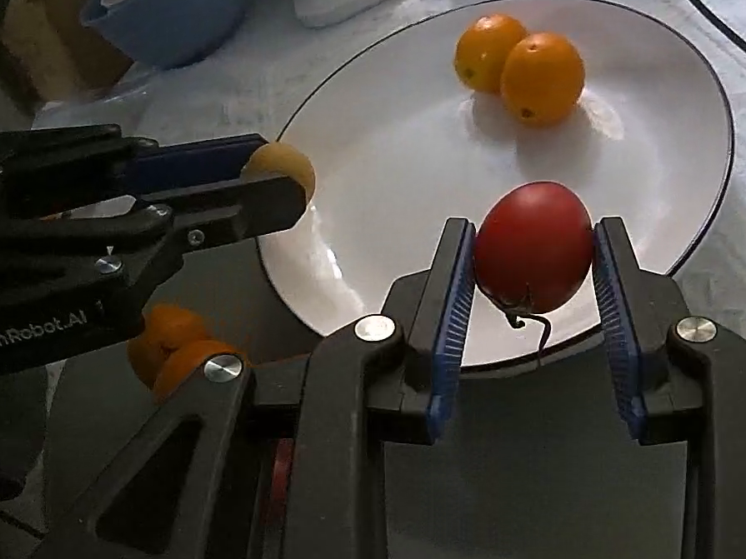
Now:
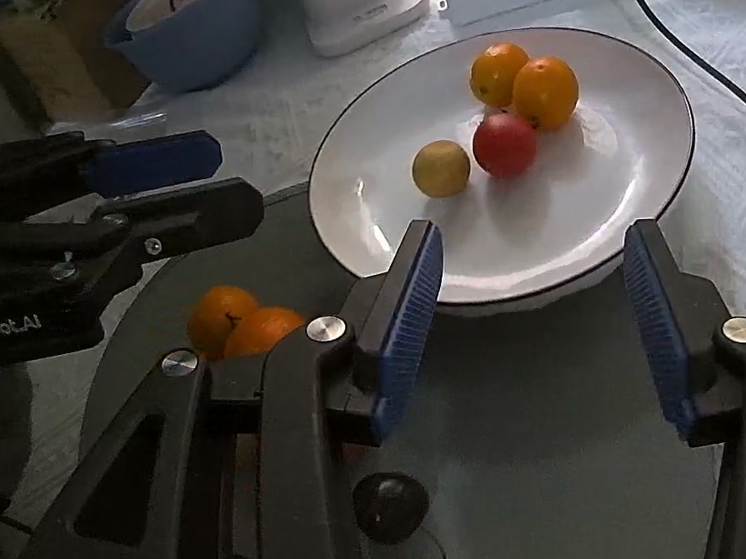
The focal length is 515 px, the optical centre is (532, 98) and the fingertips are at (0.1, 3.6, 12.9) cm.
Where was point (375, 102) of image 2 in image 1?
[348, 83]
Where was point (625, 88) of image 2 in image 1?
[645, 74]
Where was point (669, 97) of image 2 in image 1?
[700, 86]
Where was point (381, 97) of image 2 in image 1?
[355, 76]
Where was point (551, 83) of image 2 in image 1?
[548, 67]
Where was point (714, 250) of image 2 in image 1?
out of view
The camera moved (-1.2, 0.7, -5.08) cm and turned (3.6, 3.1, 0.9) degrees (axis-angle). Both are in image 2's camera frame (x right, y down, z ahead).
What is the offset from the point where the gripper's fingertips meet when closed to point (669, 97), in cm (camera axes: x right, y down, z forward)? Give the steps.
In image 1: (700, 86)
Lens distortion: small
Without the rotation = (700, 86) rotated by (-3.6, -3.1, -0.9) degrees = (670, 116)
Disparity in y = 116 − 97 = 19 px
Pixels from centre = 116 − 98 = 18 px
Depth = (focal length × move down − pixels from centre × move ahead) ÷ disparity = (515 × 0.7 − 18 × (-5.08)) ÷ 19 = (360.5 − (-91.44)) ÷ 19 = 451.94 ÷ 19 = 23.8 cm
Right of the camera ≈ 6.5 cm
Down from the camera ≈ -0.1 cm
From the fingertips = (right, down, depth) − fingertips = (6.5, -0.1, 23.8) − (0.1, 3.6, 12.9) = (6.4, -3.7, 10.9) cm
Would closing now pinch that exact spot? no
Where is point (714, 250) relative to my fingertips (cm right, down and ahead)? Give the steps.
In image 1: out of view, so can't triangulate
Depth ≈ 19.3 cm
Right of the camera ≈ 7.4 cm
Down from the camera ≈ 6.2 cm
From the fingertips = (right, down, depth) − fingertips = (7.4, 6.2, 19.3) − (0.1, 3.6, 12.9) = (7.3, 2.6, 6.4) cm
Would closing now pinch that exact spot? no
